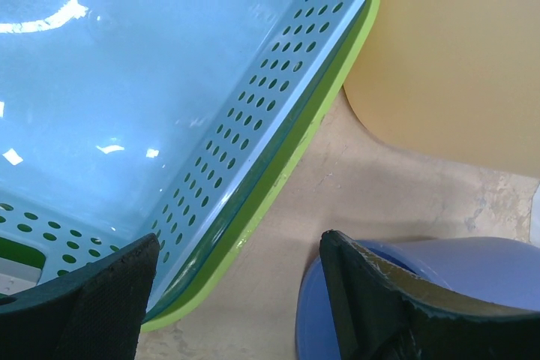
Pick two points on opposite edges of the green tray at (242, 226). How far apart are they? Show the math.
Actual span ≈ 27.4 cm
Edge pixels: (165, 326), (369, 30)
Apparent span = √((369 − 165)² + (326 − 30)²) = 359 px
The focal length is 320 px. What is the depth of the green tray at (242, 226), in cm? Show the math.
Distance = focal length × actual span / apparent span = 320 × 27.4 / 359 = 24.4 cm
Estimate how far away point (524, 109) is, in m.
0.186
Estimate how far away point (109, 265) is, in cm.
9.8
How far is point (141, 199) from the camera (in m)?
0.257
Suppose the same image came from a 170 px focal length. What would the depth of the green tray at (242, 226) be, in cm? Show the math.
Distance = focal length × actual span / apparent span = 170 × 27.4 / 359 = 13.0 cm
